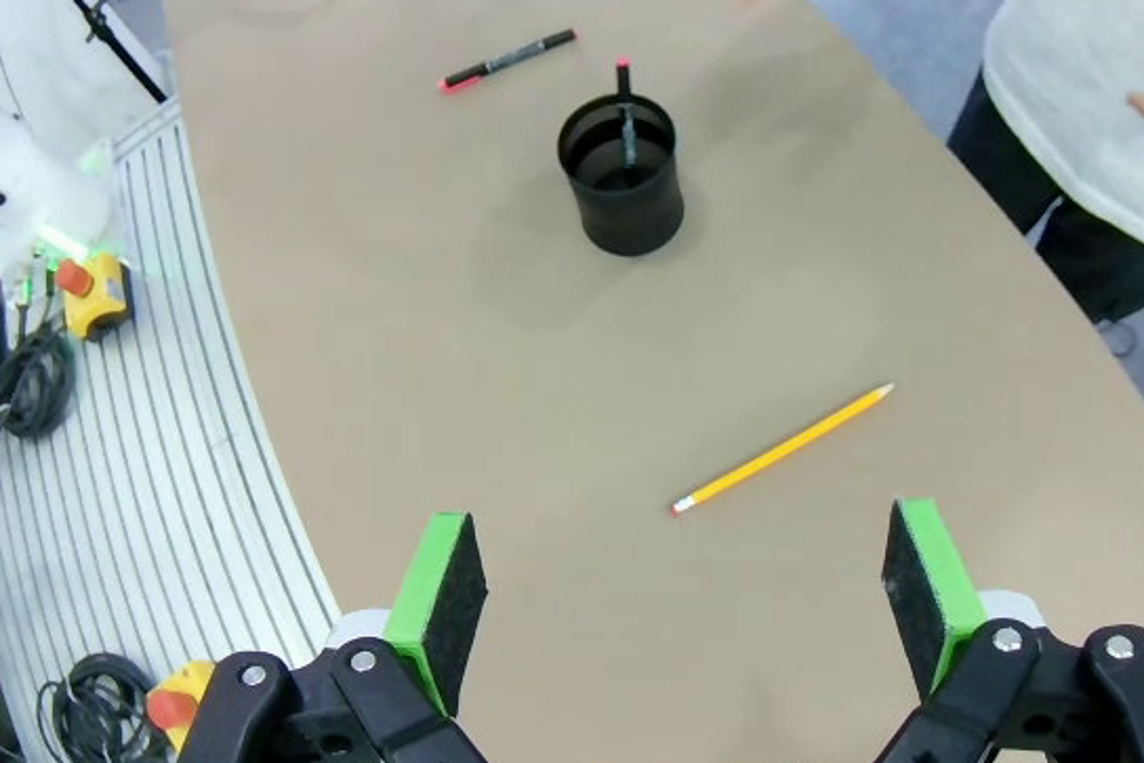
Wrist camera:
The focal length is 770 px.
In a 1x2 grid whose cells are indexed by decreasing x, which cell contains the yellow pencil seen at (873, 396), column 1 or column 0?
column 0
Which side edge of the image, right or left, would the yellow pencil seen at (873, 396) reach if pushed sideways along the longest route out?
left
